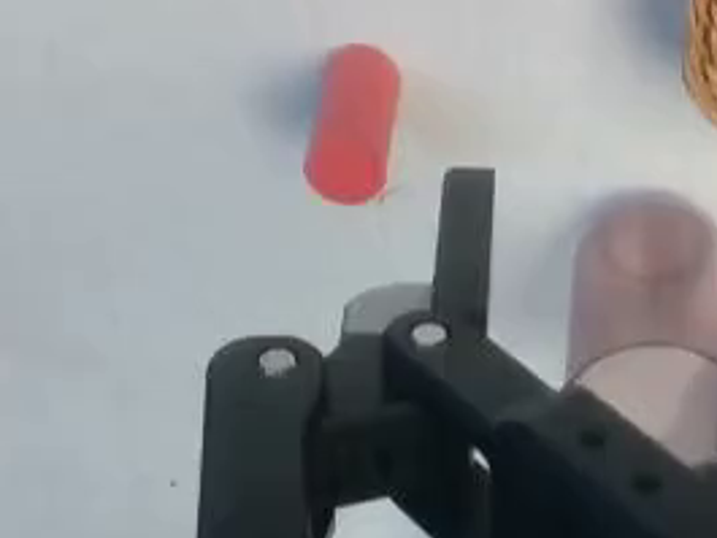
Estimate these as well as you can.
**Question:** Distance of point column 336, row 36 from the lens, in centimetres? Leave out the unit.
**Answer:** 62.7

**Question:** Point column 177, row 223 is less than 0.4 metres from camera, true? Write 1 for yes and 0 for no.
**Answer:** 0

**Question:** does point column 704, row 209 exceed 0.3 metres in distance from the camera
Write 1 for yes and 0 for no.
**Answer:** 1

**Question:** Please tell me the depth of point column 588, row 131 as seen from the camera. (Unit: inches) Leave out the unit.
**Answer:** 25.1

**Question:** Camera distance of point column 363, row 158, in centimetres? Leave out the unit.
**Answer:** 58.5

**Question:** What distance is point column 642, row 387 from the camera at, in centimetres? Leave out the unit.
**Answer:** 57.8

